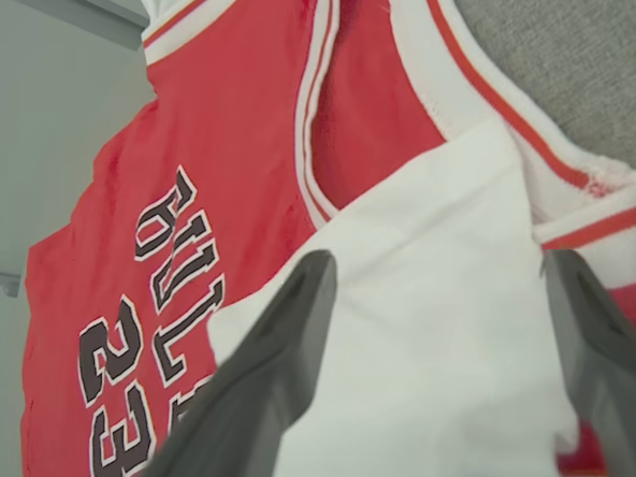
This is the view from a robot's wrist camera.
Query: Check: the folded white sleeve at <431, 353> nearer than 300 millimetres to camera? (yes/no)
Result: yes
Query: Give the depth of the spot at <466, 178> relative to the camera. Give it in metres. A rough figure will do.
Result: 0.12 metres
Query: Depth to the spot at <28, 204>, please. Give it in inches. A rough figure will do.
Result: 48 inches
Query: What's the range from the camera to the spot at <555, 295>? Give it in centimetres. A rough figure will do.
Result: 9 centimetres
